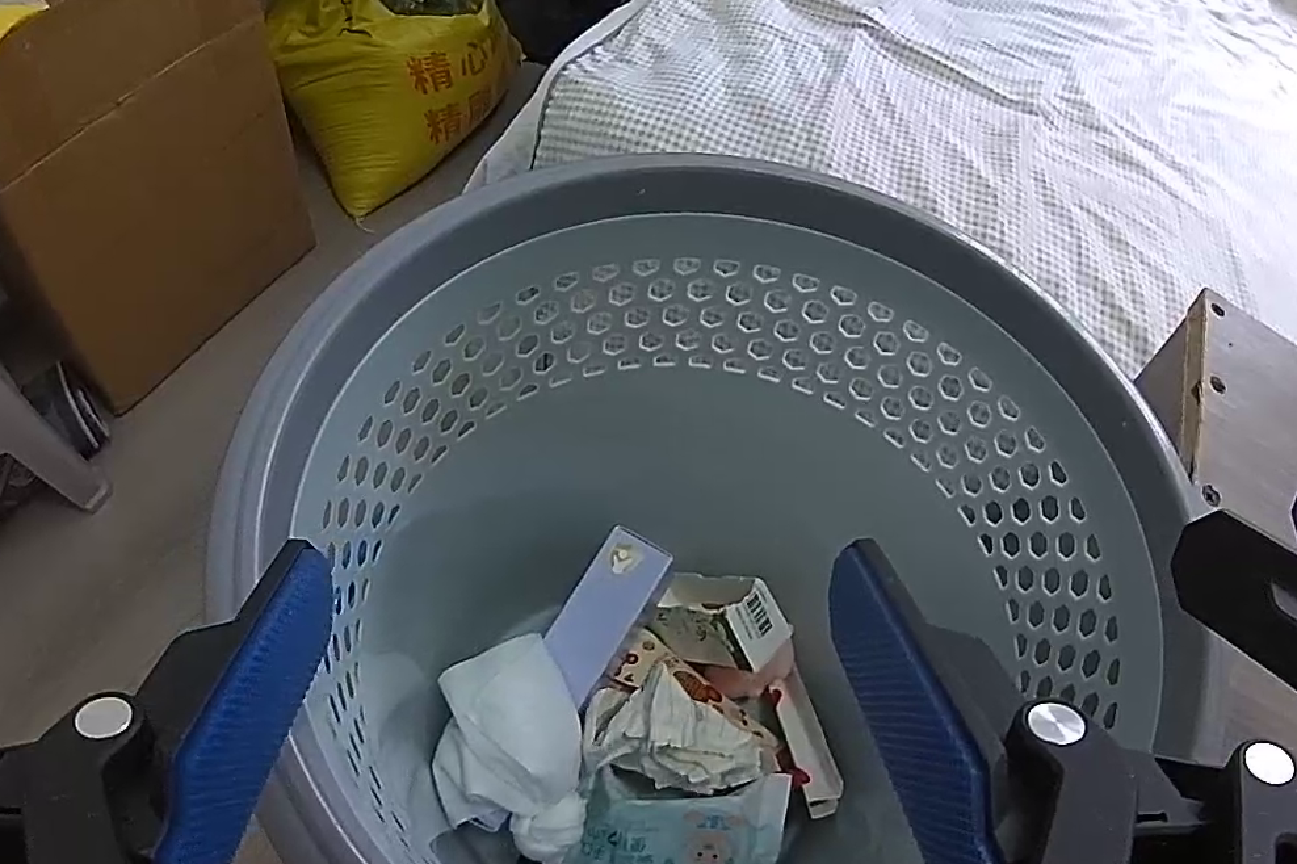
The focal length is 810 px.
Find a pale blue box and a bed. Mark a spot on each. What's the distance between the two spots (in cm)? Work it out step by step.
Pale blue box: pixel (608, 612), depth ~ 34.4 cm
Bed: pixel (1035, 61), depth ~ 57.2 cm
Difference across the image ~ 52.3 cm
Depth difference = 57.2 - 34.4 = 22.8 cm
Straight-line distance = sqrt(difference across the image**2 + depth difference**2) = sqrt(52.3**2 + 22.8**2) = 57.1 cm
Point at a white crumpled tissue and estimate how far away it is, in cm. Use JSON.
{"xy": [512, 737], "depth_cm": 30.5}
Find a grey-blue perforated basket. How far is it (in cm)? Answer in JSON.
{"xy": [708, 185], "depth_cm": 25.6}
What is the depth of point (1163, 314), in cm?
38.9
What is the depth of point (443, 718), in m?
0.33
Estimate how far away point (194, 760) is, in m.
0.07
